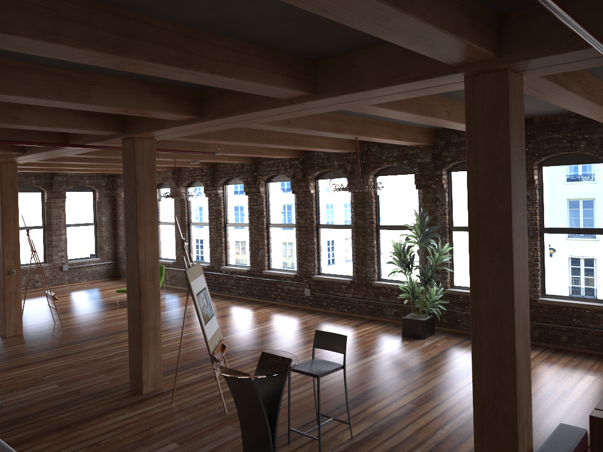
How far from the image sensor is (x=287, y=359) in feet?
14.7

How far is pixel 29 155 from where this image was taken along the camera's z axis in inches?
318

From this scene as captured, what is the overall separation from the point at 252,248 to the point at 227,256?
113cm

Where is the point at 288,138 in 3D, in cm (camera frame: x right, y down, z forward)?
(-21, -100, 823)

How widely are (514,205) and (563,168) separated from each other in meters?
5.05

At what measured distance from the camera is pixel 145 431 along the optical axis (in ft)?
17.2

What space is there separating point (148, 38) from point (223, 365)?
269cm

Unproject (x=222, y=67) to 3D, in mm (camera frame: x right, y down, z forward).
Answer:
(-523, -885, 3446)

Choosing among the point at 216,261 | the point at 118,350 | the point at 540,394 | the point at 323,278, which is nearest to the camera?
the point at 540,394

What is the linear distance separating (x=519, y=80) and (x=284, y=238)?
837 centimetres

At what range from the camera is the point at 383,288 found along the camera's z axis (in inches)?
378

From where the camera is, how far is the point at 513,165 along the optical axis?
11.0 feet

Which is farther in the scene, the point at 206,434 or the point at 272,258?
the point at 272,258

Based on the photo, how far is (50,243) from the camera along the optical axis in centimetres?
1451

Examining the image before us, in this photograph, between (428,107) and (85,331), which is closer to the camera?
(428,107)

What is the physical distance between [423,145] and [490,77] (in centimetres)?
540

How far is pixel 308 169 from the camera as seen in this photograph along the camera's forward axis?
35.0ft

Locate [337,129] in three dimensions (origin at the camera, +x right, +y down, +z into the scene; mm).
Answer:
(471, -946, 6781)

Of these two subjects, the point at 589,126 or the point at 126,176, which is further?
the point at 589,126

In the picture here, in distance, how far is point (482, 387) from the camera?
3.45 metres

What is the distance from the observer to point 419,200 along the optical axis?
9.11m

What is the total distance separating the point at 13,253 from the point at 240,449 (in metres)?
6.53

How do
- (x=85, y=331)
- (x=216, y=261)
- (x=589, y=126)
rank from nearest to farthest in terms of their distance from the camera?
(x=589, y=126) → (x=85, y=331) → (x=216, y=261)
